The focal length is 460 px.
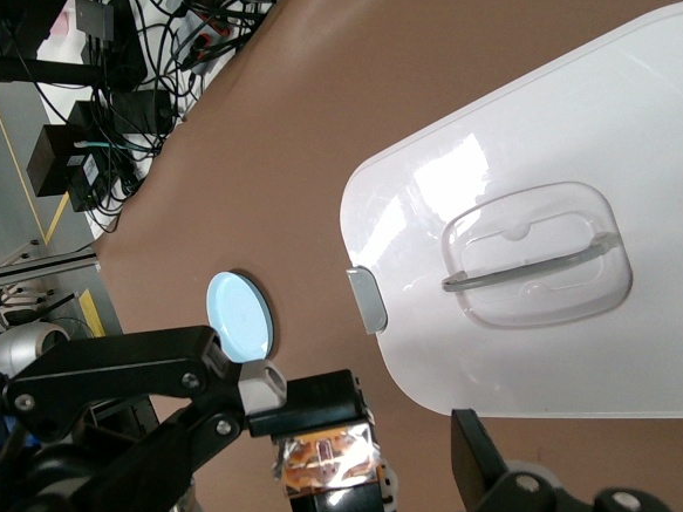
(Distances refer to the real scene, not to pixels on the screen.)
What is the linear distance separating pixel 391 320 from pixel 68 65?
89.5 cm

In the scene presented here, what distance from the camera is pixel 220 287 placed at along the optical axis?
83.9 centimetres

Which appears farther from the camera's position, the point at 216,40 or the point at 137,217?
the point at 137,217

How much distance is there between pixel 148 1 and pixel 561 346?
89.3cm

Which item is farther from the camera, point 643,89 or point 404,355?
point 404,355

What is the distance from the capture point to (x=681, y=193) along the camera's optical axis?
0.250 m

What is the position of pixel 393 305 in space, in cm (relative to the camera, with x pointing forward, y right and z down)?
(40.3, 4.6, 4.4)

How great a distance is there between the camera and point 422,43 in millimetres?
499

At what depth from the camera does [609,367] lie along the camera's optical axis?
295 mm

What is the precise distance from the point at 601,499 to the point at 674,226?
0.220 meters

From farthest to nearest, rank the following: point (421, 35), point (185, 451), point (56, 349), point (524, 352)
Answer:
point (421, 35), point (524, 352), point (56, 349), point (185, 451)

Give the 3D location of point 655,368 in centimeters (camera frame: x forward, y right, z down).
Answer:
(27.7, 19.5, 7.0)

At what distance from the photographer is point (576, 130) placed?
0.915ft

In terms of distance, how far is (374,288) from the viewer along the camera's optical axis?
413mm

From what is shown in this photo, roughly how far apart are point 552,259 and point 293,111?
0.453 metres

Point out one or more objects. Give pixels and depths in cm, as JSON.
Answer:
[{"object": "switch", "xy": [368, 300], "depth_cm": 41.9}]

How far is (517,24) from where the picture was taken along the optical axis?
0.432 m

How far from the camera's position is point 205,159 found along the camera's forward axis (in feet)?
2.677
